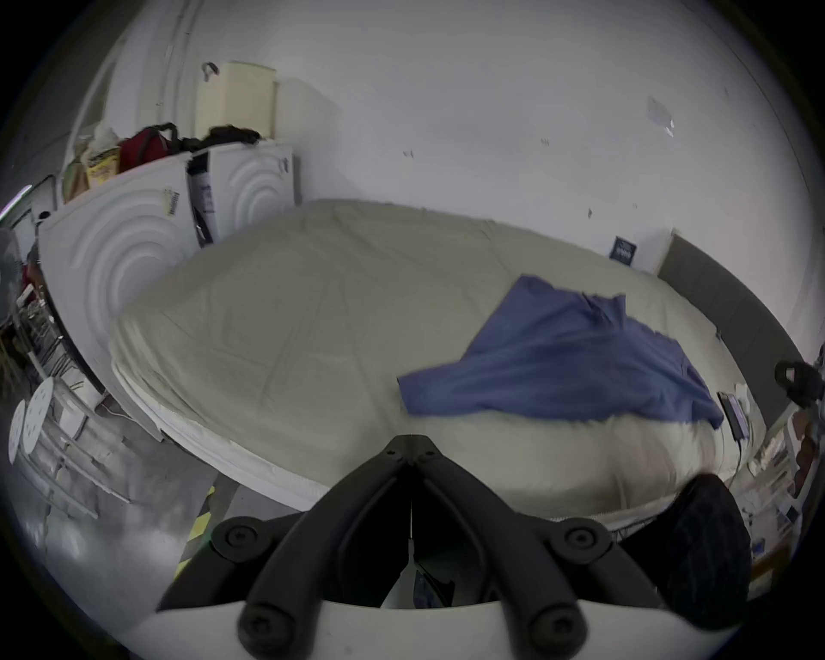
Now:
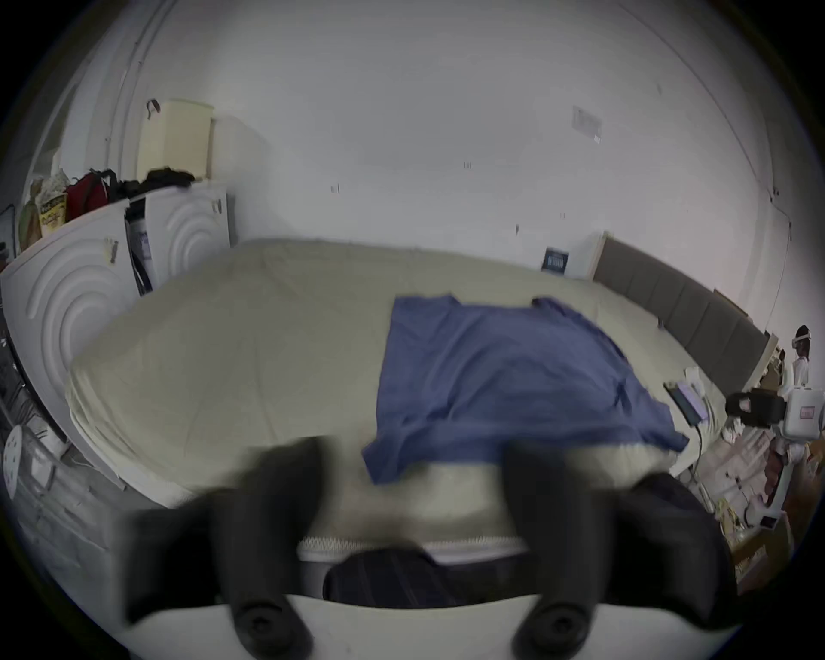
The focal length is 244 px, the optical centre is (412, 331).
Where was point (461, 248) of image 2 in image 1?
[534, 225]
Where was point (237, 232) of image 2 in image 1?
[302, 192]
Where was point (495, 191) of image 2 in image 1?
[571, 172]
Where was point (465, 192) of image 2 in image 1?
[541, 169]
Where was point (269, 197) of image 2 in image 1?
[337, 159]
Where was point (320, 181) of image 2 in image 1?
[392, 146]
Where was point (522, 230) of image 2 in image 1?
[593, 216]
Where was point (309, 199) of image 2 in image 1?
[380, 162]
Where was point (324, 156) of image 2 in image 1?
[396, 121]
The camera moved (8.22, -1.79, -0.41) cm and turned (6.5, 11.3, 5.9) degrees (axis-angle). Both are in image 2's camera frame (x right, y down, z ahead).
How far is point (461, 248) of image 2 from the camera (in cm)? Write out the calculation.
Same point in image 1: (534, 225)
Lens distortion: too large to triangulate
Estimated depth ≈ 124.9 cm
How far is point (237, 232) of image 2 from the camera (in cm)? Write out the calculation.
Same point in image 1: (302, 192)
Lens distortion: too large to triangulate
Estimated depth ≈ 116.0 cm
